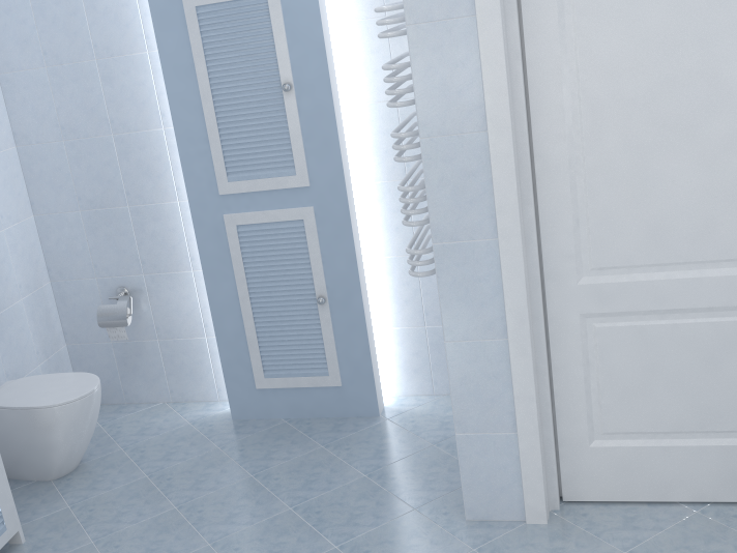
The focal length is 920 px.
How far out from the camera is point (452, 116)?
2.75 metres

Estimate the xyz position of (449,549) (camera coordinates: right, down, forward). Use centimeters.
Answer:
(27, 90, 304)

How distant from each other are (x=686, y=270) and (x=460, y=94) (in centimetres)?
89

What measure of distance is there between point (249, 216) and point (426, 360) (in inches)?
40.3

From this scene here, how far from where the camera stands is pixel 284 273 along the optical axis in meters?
3.91

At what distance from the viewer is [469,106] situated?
8.95 ft

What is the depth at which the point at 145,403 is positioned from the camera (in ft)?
14.8

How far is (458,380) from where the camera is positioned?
3.02m

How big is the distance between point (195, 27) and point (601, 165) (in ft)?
5.72

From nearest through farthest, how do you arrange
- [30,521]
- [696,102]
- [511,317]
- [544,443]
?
[696,102] → [511,317] → [544,443] → [30,521]

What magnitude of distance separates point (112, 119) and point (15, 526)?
5.86 ft

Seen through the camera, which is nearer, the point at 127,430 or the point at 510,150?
the point at 510,150

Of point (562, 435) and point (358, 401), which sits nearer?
point (562, 435)

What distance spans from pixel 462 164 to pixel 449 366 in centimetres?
67

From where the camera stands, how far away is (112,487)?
3.74 metres

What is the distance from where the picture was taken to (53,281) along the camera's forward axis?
440 cm

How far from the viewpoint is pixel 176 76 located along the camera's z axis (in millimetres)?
3726

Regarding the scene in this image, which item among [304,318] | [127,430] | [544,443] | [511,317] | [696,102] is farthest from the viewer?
[127,430]

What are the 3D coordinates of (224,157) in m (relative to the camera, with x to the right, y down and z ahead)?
(-0.60, -0.49, 3.79)

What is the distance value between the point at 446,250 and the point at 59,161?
2164 mm

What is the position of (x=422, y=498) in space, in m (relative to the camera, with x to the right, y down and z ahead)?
(0.20, 0.81, 3.36)

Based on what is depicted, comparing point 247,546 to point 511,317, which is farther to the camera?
point 247,546

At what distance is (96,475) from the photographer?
3851 mm
